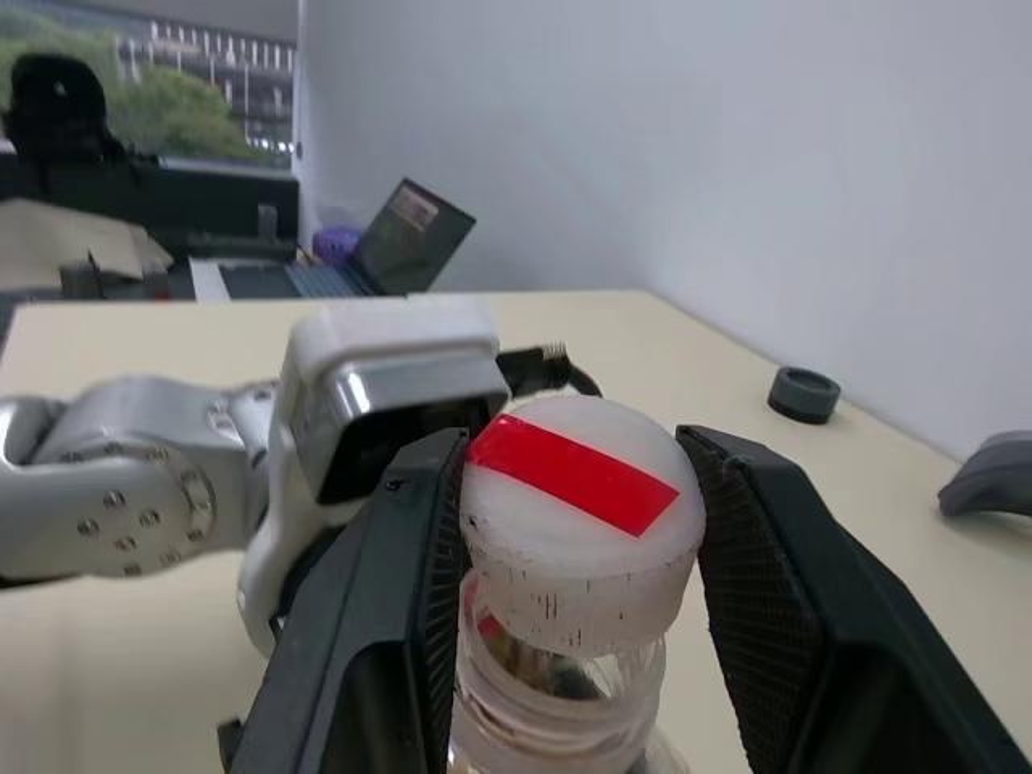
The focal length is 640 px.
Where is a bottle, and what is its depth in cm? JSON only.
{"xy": [582, 516], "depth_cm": 8.4}
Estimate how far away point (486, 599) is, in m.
0.09
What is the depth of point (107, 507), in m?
0.19
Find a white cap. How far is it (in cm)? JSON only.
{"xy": [586, 579], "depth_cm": 7.9}
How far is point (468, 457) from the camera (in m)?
0.10
